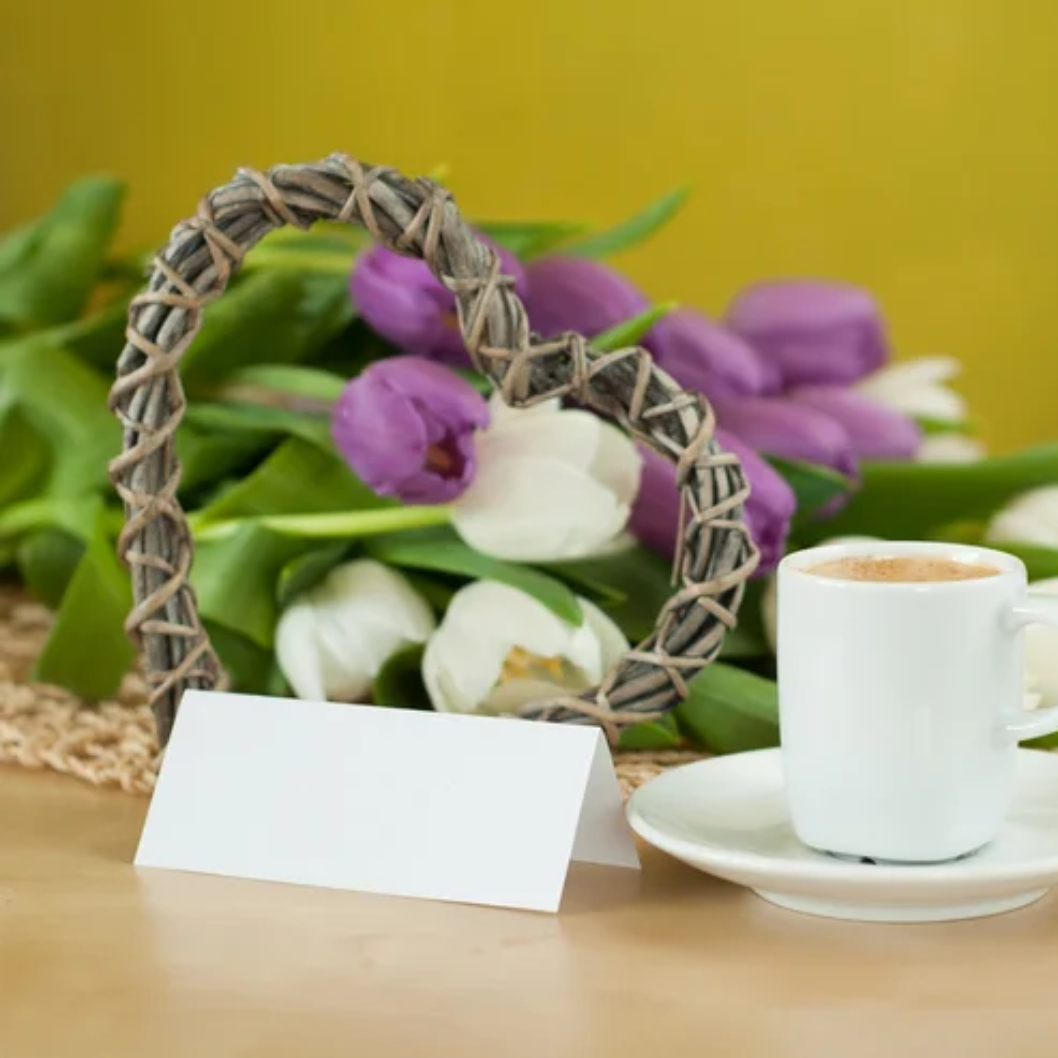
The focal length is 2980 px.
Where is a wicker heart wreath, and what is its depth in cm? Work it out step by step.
Location: (492, 355)
Endpoints: (131, 322), (756, 554)
Size in pixels = sqrt((756 - 131)**2 + (554 - 322)**2) = 667 px
True size ~ 15.7 cm
Distance = focal length * true size / size in pixels = 2980 * 15.7 / 667 = 70.1 cm
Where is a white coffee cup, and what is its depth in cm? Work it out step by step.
Location: (915, 700)
Endpoints: (816, 846), (1005, 554)
Size in pixels = sqrt((1005 - 816)**2 + (846 - 554)**2) = 348 px
True size ~ 7.5 cm
Distance = focal length * true size / size in pixels = 2980 * 7.5 / 348 = 64.2 cm
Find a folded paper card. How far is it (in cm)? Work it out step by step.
Location: (385, 799)
Endpoints: (157, 786), (621, 816)
Size in pixels = sqrt((621 - 157)**2 + (816 - 786)**2) = 465 px
True size ~ 10.7 cm
Distance = focal length * true size / size in pixels = 2980 * 10.7 / 465 = 68.6 cm
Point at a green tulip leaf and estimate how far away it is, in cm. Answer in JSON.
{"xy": [953, 490], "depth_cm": 92.3}
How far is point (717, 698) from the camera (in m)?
0.782
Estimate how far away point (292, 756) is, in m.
0.697
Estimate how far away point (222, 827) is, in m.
0.698
